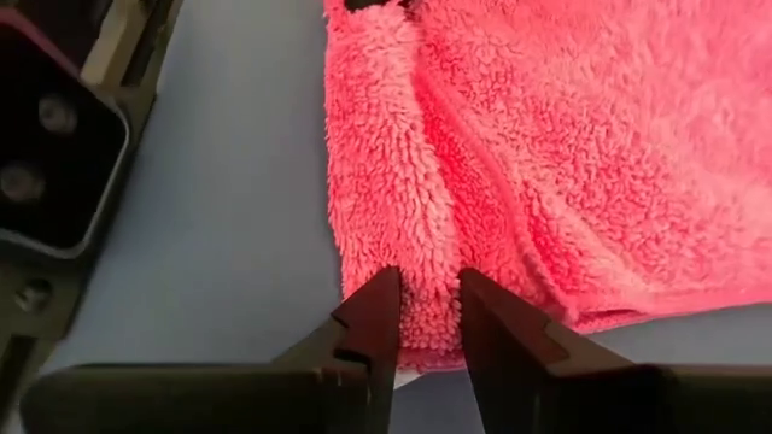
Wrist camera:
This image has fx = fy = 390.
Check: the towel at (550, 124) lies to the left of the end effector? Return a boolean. False
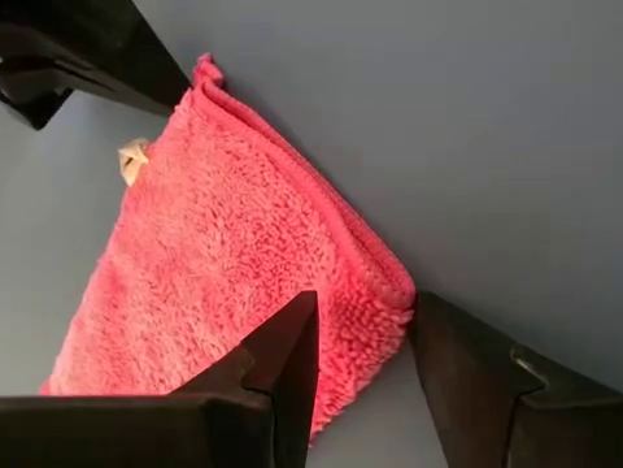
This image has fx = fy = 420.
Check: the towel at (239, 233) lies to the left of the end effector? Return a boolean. True
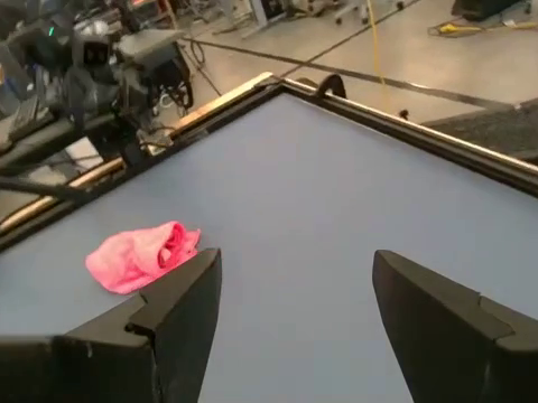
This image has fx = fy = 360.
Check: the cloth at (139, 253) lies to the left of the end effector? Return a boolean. True
